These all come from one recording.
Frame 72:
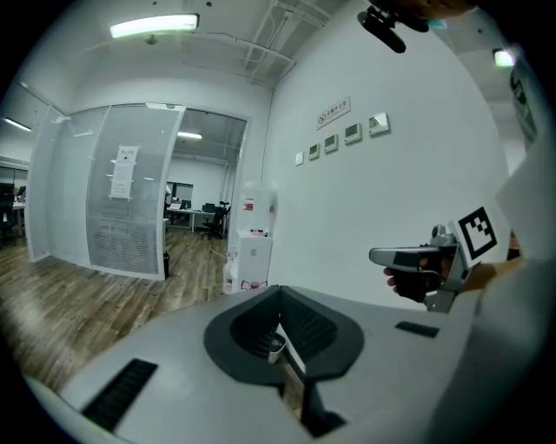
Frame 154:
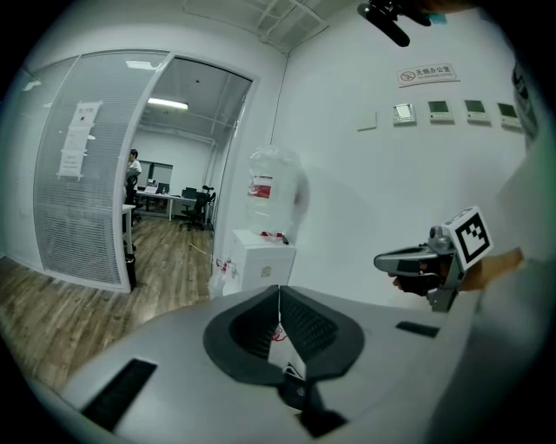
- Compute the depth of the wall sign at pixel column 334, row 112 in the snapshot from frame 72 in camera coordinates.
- I'd say 57.3 centimeters.
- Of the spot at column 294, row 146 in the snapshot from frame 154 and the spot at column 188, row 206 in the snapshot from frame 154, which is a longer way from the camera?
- My answer is the spot at column 188, row 206 in the snapshot from frame 154.
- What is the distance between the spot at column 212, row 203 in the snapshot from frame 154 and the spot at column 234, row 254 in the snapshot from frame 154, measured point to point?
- approx 397.1 centimeters
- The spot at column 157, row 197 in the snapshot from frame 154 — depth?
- That's 315.6 centimeters.
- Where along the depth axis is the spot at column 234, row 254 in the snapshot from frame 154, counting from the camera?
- Estimated at 65.6 centimeters.
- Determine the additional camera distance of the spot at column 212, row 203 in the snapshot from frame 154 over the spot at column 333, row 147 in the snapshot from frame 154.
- About 350.1 centimeters further away.
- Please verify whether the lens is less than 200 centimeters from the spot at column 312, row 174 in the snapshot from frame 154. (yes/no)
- Yes
